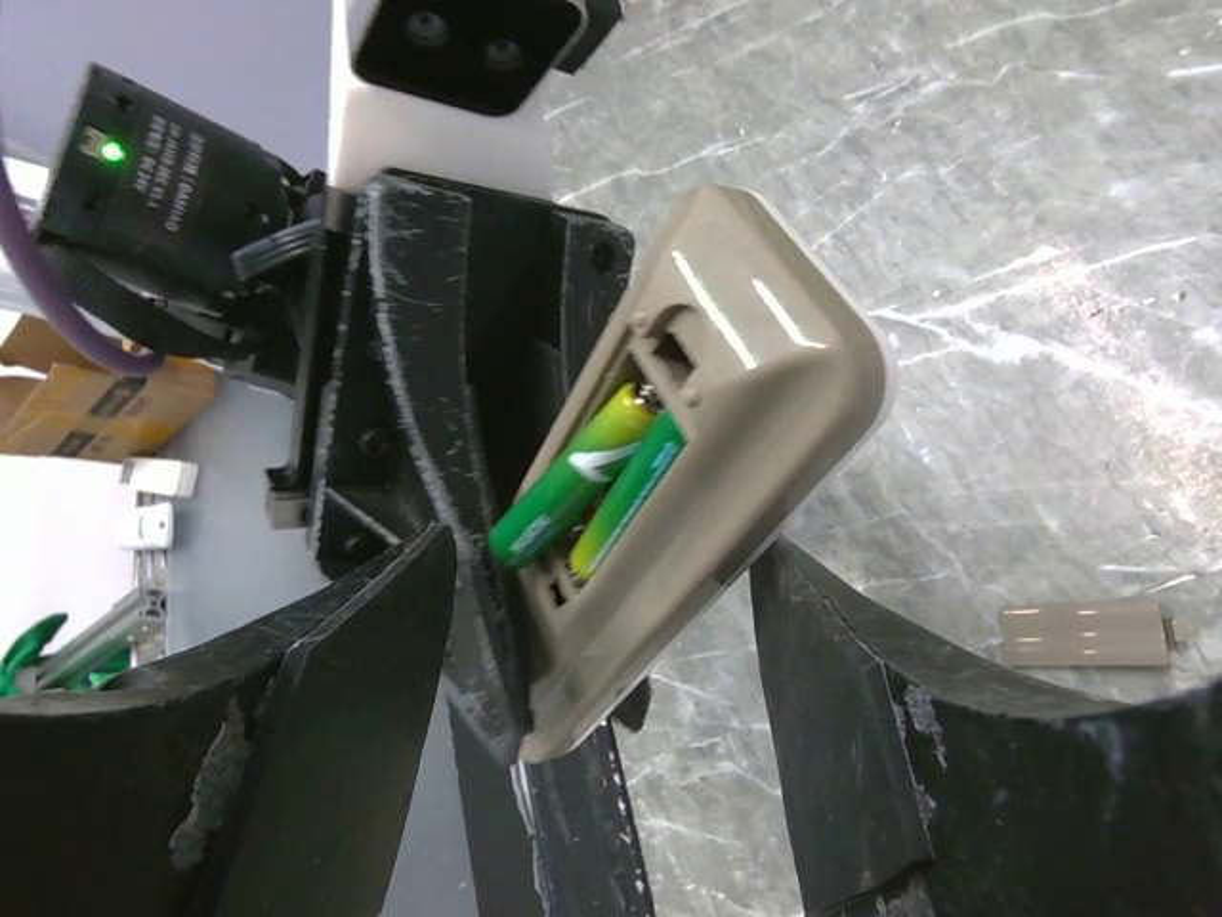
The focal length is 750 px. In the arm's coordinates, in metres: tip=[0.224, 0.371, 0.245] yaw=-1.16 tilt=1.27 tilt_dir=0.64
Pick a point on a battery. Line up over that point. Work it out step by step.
Battery: pixel (596, 453)
Spot straight below the gripper: (598, 547)
Offset right in the image ≈ 0.013 m
Offset up in the image ≈ 0.012 m
Image right, in the arm's axes = (cos(yaw), sin(yaw)) = (cos(-1.16), sin(-1.16)) = (0.399, -0.917)
Image up, in the arm's axes = (-sin(yaw), cos(yaw)) = (0.917, 0.399)
Move = offset right × image right + offset up × image up = 0.013 × (0.399, -0.917) + 0.012 × (0.917, 0.399) = (0.016, -0.007) m
New position = tip + move = (0.224, 0.371) + (0.016, -0.007) = (0.240, 0.364) m
Distance to move = √(0.016² + (-0.007)²) = 0.017 m
Lined up before the move (within 0.02 m)? 0.017 < 0.02, so yes
